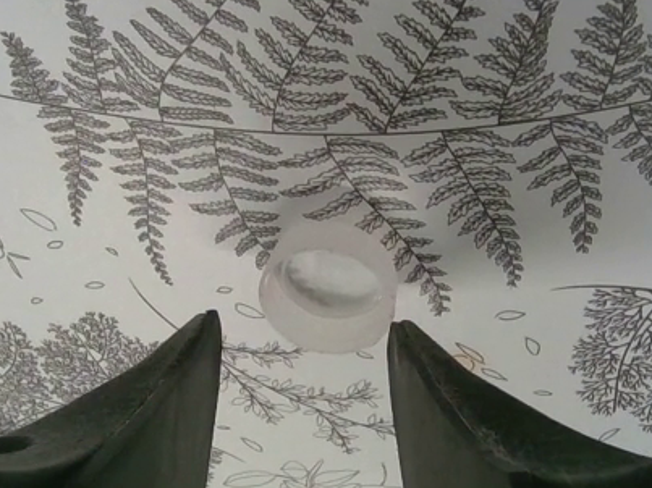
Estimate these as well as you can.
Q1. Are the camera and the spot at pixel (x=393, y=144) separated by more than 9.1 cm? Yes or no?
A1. Yes

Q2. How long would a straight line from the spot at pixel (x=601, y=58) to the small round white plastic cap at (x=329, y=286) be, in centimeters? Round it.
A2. 8 cm

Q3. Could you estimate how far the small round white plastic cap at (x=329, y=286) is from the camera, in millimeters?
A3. 163 mm

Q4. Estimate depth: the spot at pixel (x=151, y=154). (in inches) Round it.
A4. 6 in

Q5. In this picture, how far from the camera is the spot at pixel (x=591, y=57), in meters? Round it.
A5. 0.12 m

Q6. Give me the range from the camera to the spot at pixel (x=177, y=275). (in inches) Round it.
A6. 7 in

